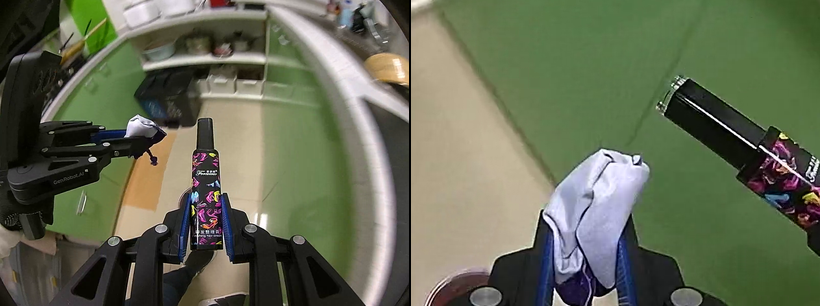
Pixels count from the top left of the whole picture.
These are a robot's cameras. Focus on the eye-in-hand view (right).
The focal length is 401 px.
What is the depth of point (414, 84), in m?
1.056
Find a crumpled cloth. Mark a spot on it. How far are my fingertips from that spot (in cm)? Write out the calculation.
Where the fingertips would meet: pixel (579, 228), depth ≈ 13.1 cm
Crumpled cloth: pixel (598, 205), depth ≈ 10.7 cm
Ahead = object depth − fingertip depth = 10.7 − 13.1 = -2.4 cm
Right of the fingertips ≈ 0.5 cm
Down from the fingertips ≈ -1.3 cm
Total distance = √(ahead² + right² + down²) = √((-2.4)² + 0.5² + (-1.3)²) = 2.8 cm
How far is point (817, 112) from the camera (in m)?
0.282
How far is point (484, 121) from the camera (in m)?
1.032
